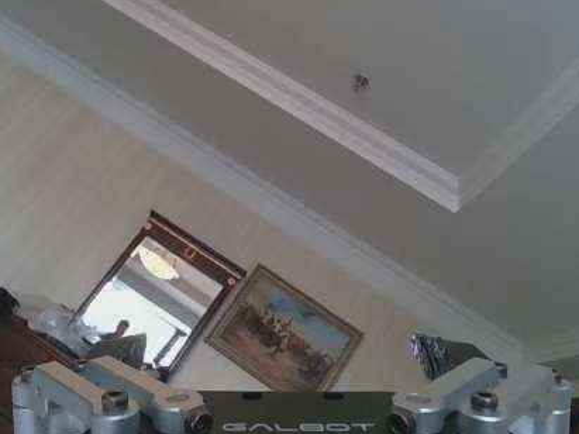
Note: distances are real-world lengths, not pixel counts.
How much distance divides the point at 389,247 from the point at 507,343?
3.247 ft

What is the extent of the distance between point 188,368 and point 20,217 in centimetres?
148.7

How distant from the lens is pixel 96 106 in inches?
152.31

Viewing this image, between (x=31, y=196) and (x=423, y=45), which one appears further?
(x=31, y=196)

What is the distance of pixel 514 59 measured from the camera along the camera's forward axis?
2.067 metres

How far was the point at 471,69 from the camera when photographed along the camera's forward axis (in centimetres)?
221.4

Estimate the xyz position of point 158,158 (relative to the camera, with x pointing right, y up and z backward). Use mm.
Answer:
(-913, 408, -3804)

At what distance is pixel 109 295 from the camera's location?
132.17 inches

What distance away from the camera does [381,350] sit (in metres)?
3.537

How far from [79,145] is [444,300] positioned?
2.687 meters

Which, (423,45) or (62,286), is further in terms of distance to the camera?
(62,286)

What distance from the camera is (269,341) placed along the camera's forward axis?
3445mm

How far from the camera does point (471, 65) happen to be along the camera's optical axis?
86.39 inches

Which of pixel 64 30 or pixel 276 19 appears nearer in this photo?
pixel 276 19

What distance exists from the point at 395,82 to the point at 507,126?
51.1 centimetres

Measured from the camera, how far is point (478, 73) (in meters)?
2.211

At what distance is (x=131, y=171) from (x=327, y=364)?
183.0 centimetres

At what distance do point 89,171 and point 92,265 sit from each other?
0.677 metres

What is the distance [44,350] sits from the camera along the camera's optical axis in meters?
2.809

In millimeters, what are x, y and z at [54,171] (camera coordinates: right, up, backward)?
(-1606, 313, -3672)

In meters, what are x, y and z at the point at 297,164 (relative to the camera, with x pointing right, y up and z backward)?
(0.049, 0.317, -3.331)
